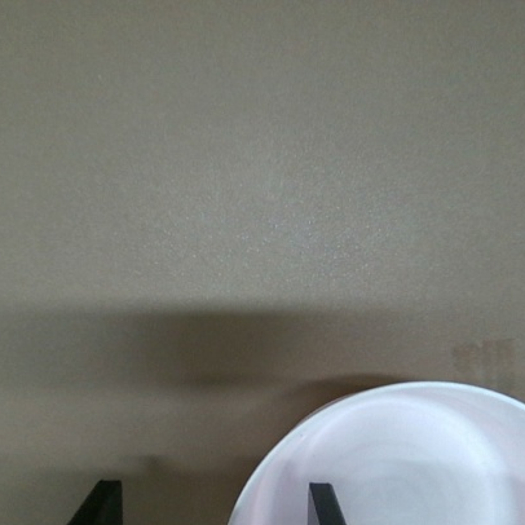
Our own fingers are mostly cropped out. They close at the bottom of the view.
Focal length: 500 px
The hand-frame displacement from the fingertips to the white bowl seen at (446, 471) is 8.5 centimeters to the right, 0.3 centimeters up and 2.1 centimeters forward.
